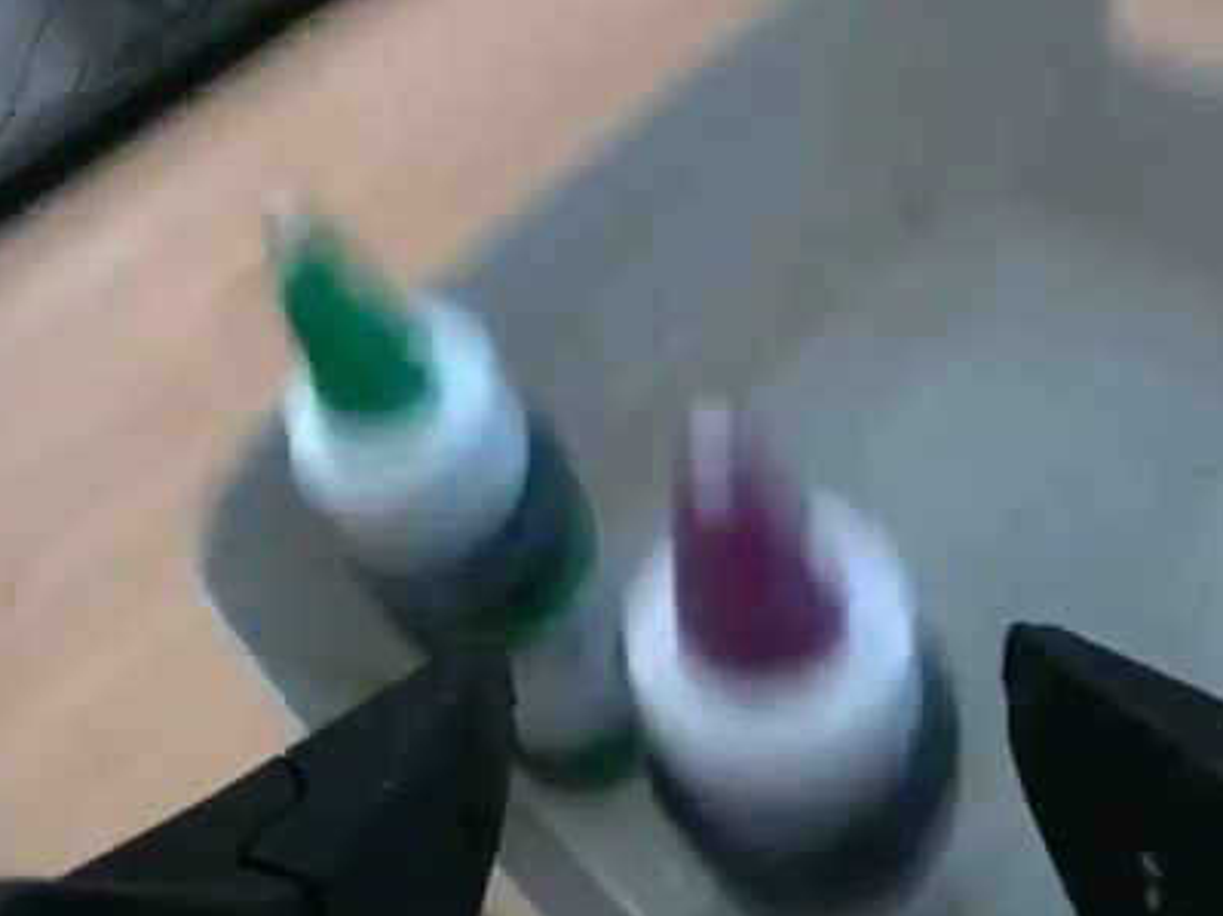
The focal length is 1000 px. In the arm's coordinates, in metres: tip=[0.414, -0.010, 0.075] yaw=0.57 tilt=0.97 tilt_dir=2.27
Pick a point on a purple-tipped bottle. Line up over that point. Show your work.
Purple-tipped bottle: pixel (792, 672)
Spot straight below the gripper: (752, 656)
Gap right in the image ≈ 0.005 m
Gap up in the image ≈ -0.010 m
Image right, in the arm's axes = (cos(yaw), sin(yaw)) = (cos(0.57), sin(0.57)) = (0.842, 0.540)
Image up, in the arm's axes = (-sin(yaw), cos(yaw)) = (-0.540, 0.842)
Move = gap right * image right + gap up * image up = 0.005 * (0.842, 0.540) + (-0.010) * (-0.540, 0.842) = (0.010, -0.006) m
New position = tip + move = (0.414, -0.010) + (0.010, -0.006) = (0.424, -0.016) m
Length of the move = sqrt(0.010^2 + (-0.006)^2) = 0.012 m
Lined up already (within 0.02 m)? 0.012 < 0.02, so yes
